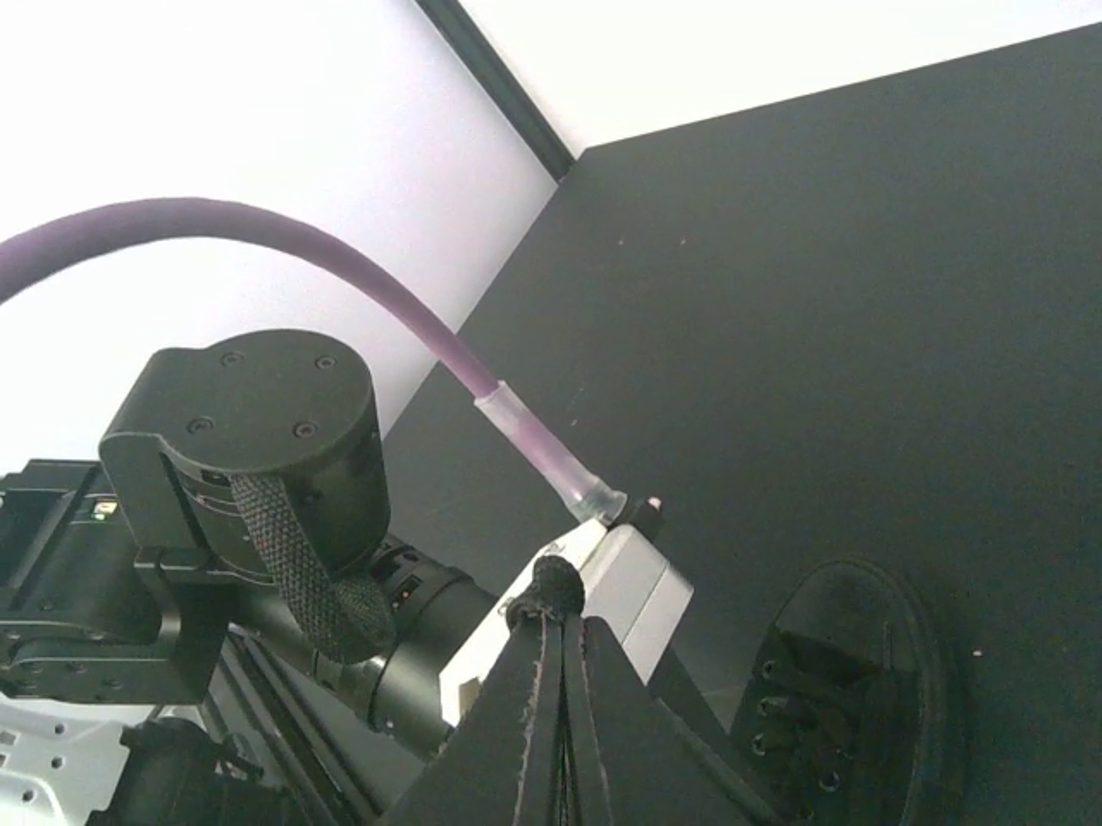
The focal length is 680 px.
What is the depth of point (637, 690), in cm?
7.1
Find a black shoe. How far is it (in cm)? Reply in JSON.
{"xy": [848, 718], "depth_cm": 27.8}
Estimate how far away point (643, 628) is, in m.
0.155
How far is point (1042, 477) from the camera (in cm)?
32.4
